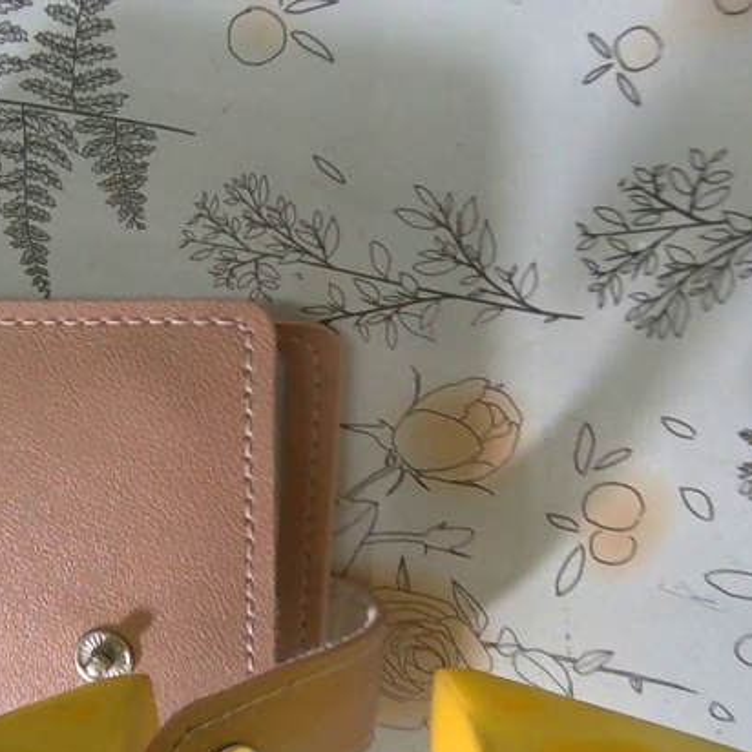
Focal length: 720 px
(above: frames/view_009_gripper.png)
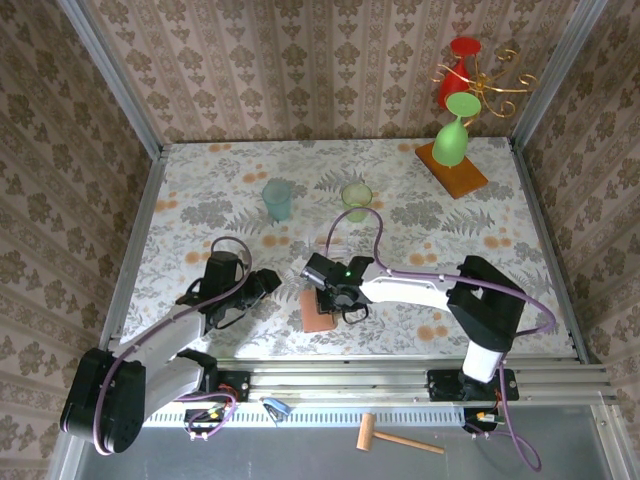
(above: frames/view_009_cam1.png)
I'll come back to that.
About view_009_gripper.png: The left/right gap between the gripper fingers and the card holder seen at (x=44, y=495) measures 36mm to the left.
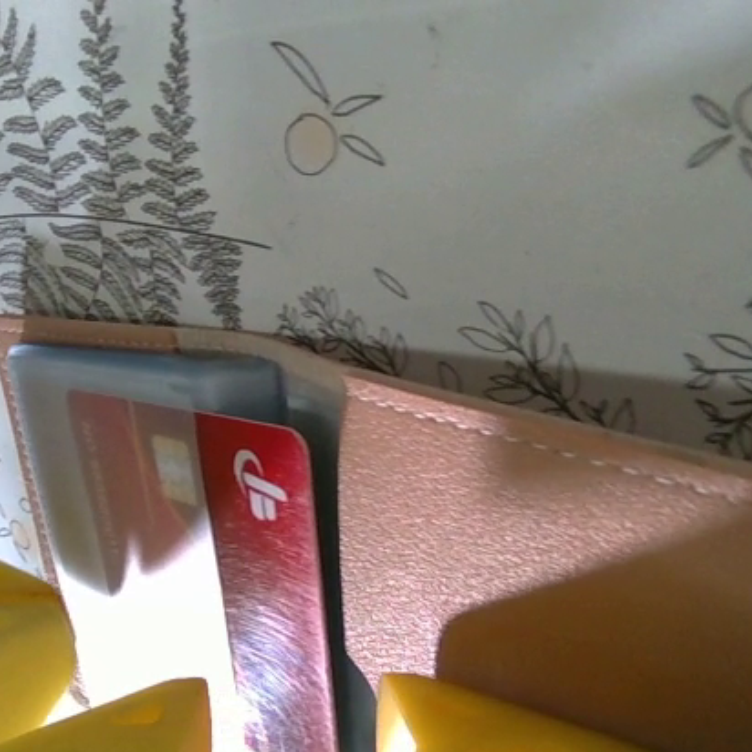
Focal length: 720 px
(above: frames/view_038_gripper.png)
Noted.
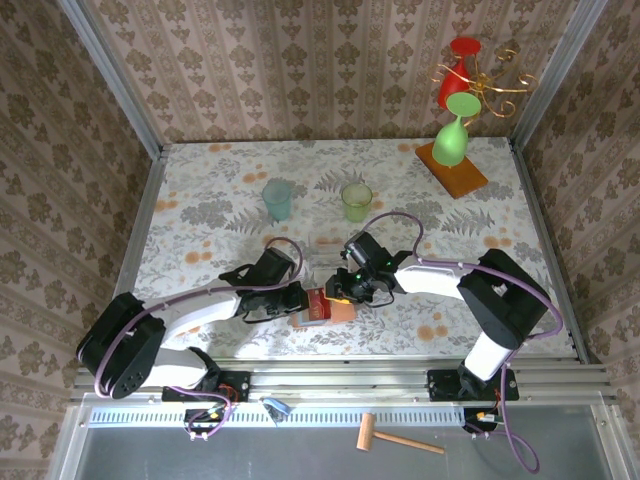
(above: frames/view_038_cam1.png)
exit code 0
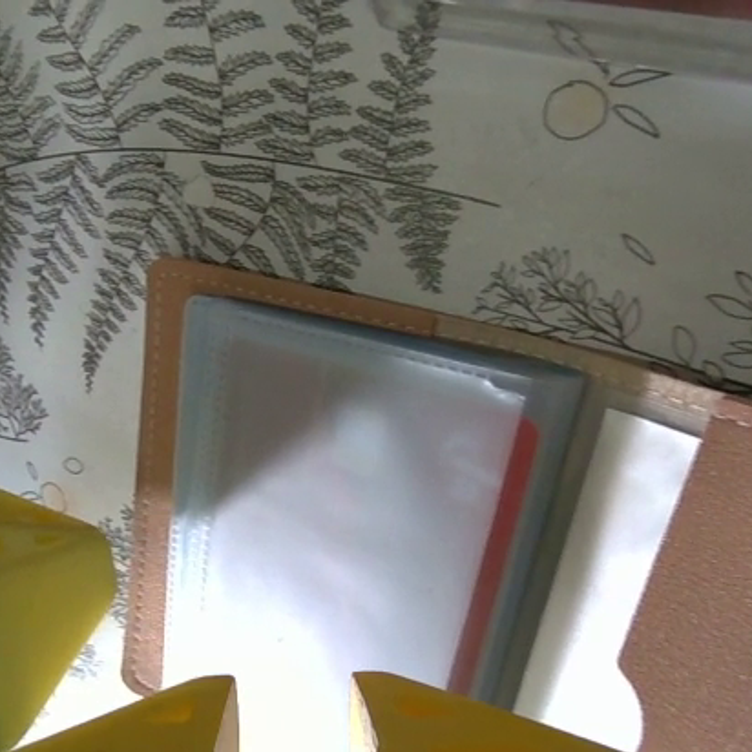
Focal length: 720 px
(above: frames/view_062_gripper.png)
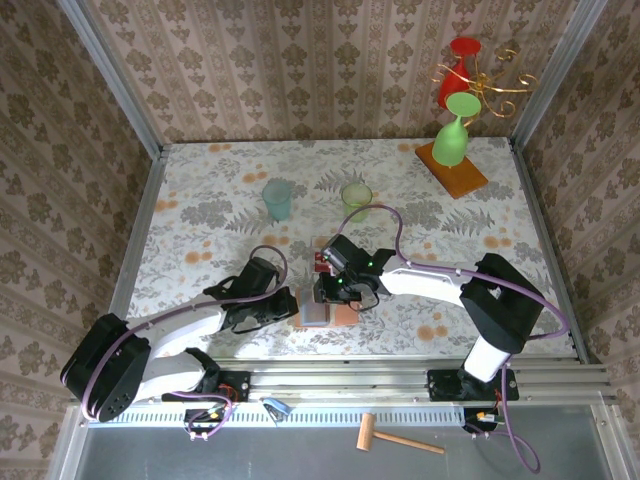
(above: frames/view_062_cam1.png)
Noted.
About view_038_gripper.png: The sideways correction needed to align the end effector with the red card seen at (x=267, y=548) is 4mm to the left.
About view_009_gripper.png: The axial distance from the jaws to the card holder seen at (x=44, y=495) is 20mm.
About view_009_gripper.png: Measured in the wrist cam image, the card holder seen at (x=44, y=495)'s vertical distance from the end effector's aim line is 21mm up.
